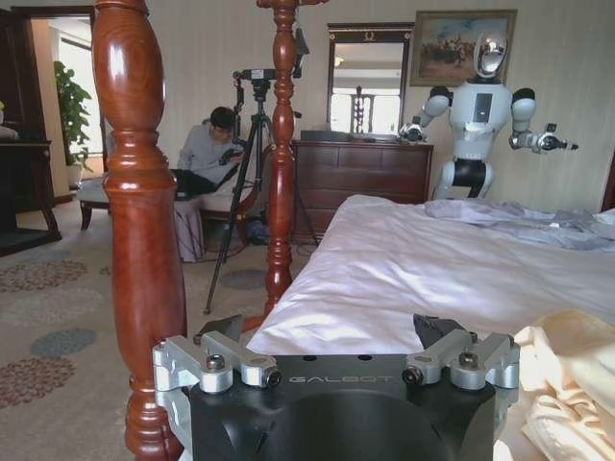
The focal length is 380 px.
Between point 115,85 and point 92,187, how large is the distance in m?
3.36

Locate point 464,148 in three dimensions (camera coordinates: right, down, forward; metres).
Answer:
(0.817, -0.461, 1.988)

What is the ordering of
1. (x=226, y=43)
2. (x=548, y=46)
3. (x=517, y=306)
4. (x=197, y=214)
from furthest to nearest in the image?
(x=226, y=43) → (x=548, y=46) → (x=197, y=214) → (x=517, y=306)

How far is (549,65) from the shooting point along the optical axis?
3.17 meters

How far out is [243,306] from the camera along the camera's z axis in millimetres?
2041

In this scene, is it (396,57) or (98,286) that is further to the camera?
(396,57)

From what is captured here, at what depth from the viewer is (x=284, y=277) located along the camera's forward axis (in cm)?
146.3

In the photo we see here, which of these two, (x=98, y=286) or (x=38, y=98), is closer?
(x=98, y=286)

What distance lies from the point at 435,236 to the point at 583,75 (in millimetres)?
3089

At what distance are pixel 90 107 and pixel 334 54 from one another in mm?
3756

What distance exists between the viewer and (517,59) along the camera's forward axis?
3.19 metres

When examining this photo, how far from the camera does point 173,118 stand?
12.592 feet

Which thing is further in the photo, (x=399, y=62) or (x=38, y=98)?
(x=38, y=98)

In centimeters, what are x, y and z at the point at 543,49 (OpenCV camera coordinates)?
(195.9, -156.2, 314.6)

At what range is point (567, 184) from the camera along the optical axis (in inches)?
131.83

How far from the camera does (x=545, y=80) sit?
319.6 cm

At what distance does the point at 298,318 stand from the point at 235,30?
3671 millimetres

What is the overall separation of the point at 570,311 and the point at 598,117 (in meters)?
3.52

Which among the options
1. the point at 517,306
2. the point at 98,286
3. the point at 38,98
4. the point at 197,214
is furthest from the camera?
the point at 38,98

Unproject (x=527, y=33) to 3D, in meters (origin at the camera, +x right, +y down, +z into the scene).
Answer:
(1.818, -1.695, 3.138)

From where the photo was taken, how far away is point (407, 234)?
112.0cm

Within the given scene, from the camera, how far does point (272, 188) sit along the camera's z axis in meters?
1.40

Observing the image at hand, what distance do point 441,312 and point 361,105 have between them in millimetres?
3111
